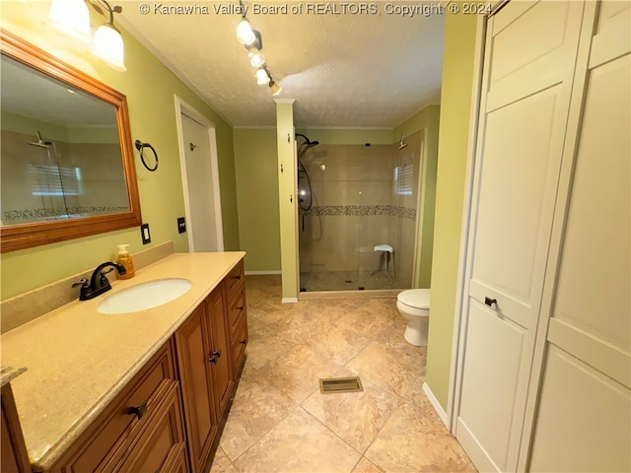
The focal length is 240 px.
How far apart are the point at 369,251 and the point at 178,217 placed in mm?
2736

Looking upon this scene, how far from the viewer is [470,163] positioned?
1.10 metres

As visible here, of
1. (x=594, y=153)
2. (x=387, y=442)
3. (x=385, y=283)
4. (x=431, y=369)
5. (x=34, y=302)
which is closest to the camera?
(x=594, y=153)

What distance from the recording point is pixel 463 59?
113 centimetres

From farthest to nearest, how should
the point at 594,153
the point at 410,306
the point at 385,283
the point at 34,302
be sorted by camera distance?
the point at 385,283, the point at 410,306, the point at 34,302, the point at 594,153

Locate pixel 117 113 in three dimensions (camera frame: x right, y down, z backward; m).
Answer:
(-1.08, -0.67, -1.33)

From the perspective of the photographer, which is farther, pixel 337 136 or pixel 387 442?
pixel 337 136

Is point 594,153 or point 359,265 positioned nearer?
point 594,153

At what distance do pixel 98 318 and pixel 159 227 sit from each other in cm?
93

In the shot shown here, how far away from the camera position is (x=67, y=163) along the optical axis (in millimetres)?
1073

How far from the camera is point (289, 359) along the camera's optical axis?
196cm

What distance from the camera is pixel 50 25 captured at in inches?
36.5

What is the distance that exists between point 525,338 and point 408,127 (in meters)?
2.85

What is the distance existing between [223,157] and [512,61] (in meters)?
2.94

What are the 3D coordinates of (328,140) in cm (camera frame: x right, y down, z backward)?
(19, -138, -352)

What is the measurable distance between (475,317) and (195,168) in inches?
101

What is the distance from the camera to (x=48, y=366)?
26.1 inches

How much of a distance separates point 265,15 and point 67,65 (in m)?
0.97

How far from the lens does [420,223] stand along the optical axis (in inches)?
114

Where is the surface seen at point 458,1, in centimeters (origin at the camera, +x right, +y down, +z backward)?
(66, -109, -113)

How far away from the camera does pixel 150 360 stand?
773 mm

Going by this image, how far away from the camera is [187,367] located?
99 centimetres
